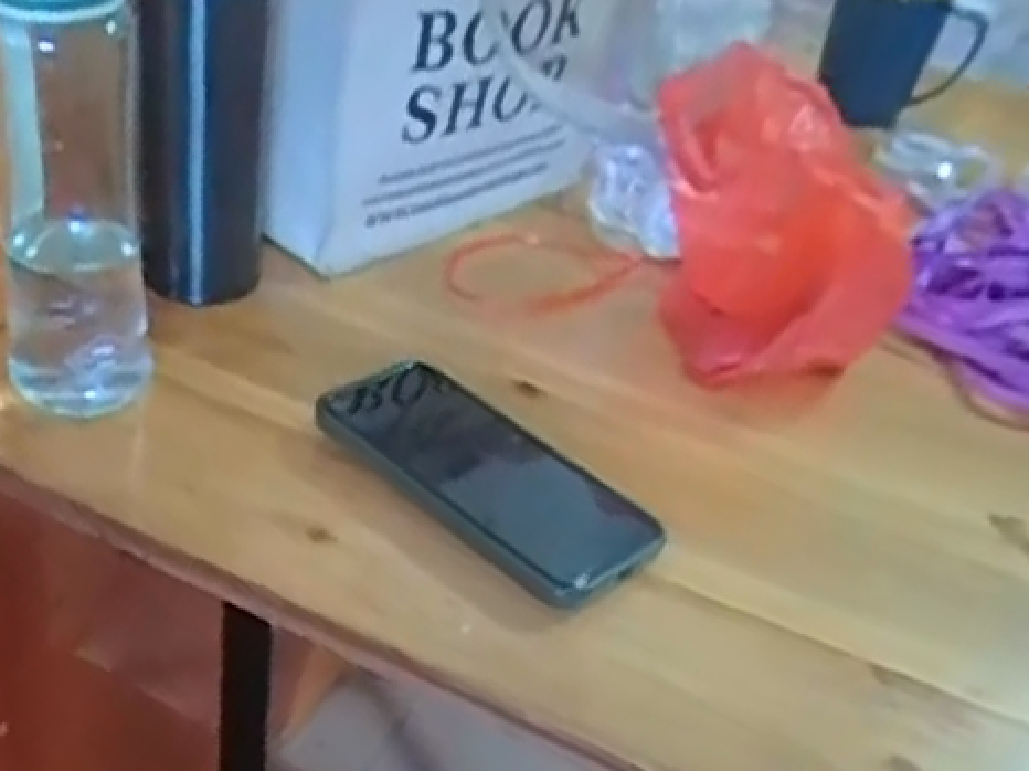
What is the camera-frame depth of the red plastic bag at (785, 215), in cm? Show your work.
Opposite edges: (750, 45), (750, 381)
Actual size across the view ~ 17.6 cm
Size in the image = 381 - 45 = 336 px
Focal length ~ 1270 px
Depth = focal length * actual size / size in the image = 1270 * 17.6 / 336 = 66.5 cm
